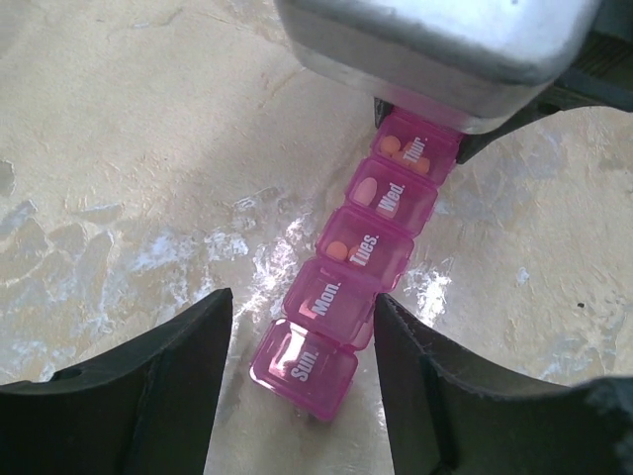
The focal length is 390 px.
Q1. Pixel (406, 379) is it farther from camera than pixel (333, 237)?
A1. No.

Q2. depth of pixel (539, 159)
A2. 217 millimeters.

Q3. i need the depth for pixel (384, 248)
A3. 171 millimeters.

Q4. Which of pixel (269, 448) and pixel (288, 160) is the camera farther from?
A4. Pixel (288, 160).

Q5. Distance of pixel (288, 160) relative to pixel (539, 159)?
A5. 142 millimeters.

